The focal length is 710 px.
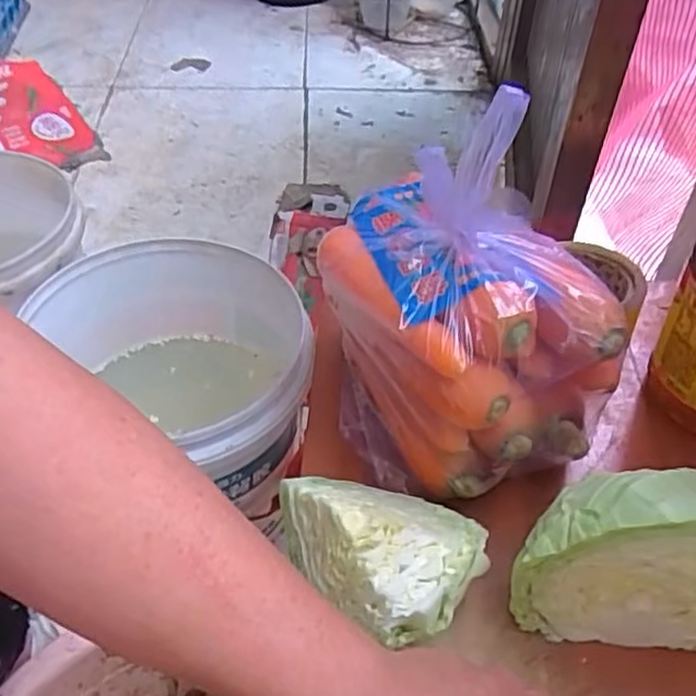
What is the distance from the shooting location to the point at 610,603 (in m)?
0.384

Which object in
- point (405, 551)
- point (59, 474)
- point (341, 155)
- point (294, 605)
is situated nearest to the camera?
point (59, 474)

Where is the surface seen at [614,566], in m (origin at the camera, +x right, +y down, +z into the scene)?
(0.134, 0.110, 0.359)

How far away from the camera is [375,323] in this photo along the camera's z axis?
0.450 meters

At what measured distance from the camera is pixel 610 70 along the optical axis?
0.653m

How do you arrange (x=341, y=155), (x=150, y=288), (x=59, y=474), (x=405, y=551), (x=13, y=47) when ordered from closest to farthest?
(x=59, y=474) → (x=405, y=551) → (x=150, y=288) → (x=341, y=155) → (x=13, y=47)

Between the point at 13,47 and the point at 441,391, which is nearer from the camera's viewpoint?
the point at 441,391

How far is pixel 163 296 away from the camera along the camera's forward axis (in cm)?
74.7

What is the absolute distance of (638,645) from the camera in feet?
1.366

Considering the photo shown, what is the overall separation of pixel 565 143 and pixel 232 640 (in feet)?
2.056

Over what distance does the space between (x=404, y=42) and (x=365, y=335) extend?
129.1 centimetres

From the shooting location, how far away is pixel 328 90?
1417 mm

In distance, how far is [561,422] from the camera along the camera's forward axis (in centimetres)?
47.8

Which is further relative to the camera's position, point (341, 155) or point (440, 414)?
point (341, 155)

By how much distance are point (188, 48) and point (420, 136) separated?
53.8cm

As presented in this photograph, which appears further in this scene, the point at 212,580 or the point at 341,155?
the point at 341,155

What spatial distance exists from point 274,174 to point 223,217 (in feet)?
0.549

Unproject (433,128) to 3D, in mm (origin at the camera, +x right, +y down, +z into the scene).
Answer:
(157, -404, 1311)

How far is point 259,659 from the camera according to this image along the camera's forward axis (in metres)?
0.259

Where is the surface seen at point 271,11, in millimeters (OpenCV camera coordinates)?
(-172, -759, 1604)

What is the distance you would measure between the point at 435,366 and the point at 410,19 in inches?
57.72

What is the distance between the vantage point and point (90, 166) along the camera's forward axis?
1.221 m

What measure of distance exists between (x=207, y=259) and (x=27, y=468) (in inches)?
19.27
